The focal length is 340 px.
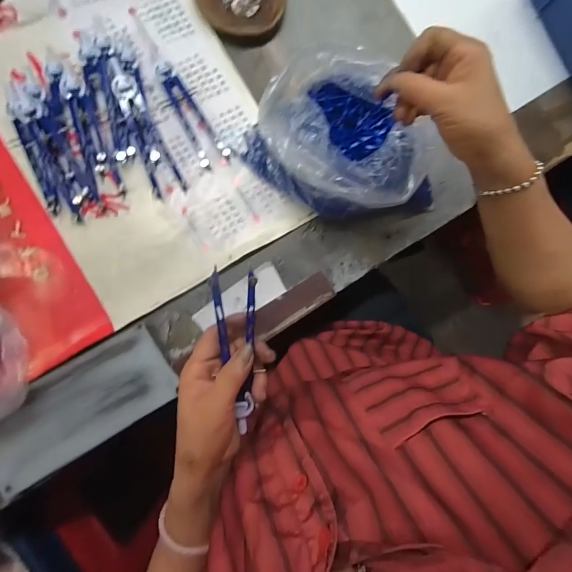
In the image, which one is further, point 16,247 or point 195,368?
point 16,247

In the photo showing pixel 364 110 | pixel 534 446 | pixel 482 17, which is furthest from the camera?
pixel 482 17

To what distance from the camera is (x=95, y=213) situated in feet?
1.322

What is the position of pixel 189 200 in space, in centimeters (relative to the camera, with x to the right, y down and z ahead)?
(-11.6, -10.6, 41.1)

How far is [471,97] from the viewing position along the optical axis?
25.3 cm

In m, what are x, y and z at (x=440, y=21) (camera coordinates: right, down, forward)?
(0.238, -0.408, 0.472)

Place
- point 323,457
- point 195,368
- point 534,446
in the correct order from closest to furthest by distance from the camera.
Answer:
point 534,446
point 323,457
point 195,368

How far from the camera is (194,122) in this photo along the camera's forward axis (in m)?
0.409

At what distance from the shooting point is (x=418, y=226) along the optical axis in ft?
1.438

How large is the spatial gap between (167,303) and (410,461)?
30.0 centimetres

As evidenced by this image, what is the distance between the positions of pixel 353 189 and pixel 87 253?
309 millimetres

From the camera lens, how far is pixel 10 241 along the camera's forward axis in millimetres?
401

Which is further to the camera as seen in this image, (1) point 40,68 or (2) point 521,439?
(1) point 40,68

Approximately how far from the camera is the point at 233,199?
1.363 ft

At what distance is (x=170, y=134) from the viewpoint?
0.413 metres

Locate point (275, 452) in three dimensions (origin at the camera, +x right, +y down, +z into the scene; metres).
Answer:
(-0.008, 0.141, 0.302)

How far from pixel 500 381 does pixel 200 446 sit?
0.805ft

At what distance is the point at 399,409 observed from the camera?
0.273 m

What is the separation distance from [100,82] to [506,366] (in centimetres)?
50.6

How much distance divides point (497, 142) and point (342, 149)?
0.177 metres

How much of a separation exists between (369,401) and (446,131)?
245 mm

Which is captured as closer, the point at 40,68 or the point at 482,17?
the point at 40,68

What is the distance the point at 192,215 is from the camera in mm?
412
